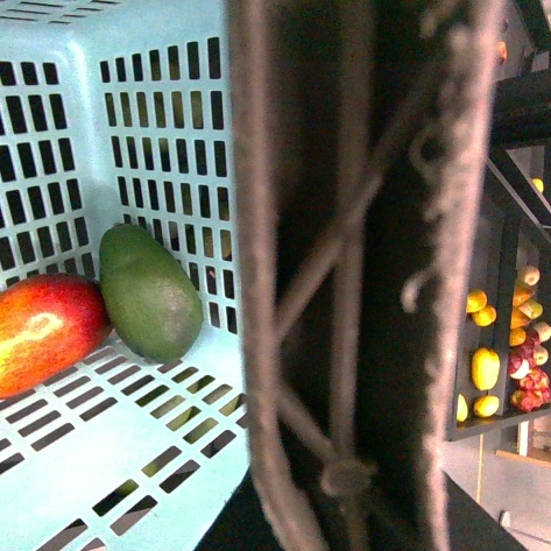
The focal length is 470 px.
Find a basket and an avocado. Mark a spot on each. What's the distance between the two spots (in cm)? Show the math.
Basket: at (5, 139), depth ≈ 26.9 cm
Avocado: at (150, 291), depth ≈ 27.8 cm
Gap in the image plane ≈ 12.2 cm
Depth gap = 27.8 - 26.9 = 0.9 cm
Distance = √(gap in the image plane² + depth gap²) = √(12.2² + 0.9²) = 12.2 cm
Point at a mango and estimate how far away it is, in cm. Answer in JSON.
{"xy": [7, 338], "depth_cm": 25.1}
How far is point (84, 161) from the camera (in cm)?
31.0
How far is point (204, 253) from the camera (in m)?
0.294
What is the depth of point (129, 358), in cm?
31.8
